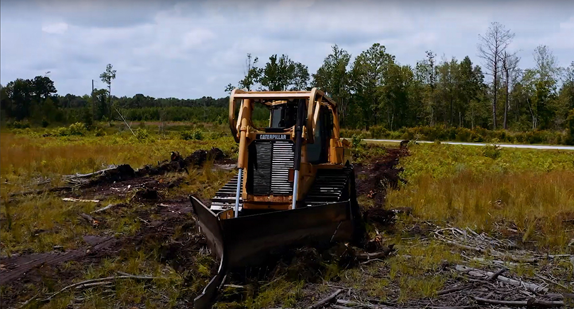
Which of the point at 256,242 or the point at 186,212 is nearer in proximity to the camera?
the point at 256,242

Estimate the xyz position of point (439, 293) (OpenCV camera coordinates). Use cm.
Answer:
(182, 166, 616)

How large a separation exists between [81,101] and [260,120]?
519 cm

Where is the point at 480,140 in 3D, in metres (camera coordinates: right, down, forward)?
(14.62, -1.06, 38.97)

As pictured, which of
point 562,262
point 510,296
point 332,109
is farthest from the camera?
point 332,109

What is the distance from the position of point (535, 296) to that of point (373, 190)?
8.09m

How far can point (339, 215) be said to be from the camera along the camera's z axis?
8.09 m

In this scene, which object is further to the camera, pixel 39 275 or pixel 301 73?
pixel 301 73

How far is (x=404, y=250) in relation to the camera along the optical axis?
8.07 meters

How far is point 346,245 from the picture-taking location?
7723mm

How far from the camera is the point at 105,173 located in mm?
15930

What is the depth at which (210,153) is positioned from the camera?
22172 millimetres

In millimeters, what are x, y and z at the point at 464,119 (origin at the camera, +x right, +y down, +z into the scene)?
(22507, -4472, 65438)

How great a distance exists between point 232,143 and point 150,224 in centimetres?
2114

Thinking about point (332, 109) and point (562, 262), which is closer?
point (562, 262)

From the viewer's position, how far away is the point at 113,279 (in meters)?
6.80

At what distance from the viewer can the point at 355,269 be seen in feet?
23.8

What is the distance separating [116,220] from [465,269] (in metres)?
7.04

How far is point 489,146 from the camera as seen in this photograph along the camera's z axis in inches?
1003

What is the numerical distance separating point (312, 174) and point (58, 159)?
10.6 meters

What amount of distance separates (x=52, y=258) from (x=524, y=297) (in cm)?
669

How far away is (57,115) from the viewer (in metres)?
4.64

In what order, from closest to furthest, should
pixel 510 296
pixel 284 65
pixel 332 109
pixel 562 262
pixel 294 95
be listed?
pixel 510 296
pixel 562 262
pixel 294 95
pixel 332 109
pixel 284 65
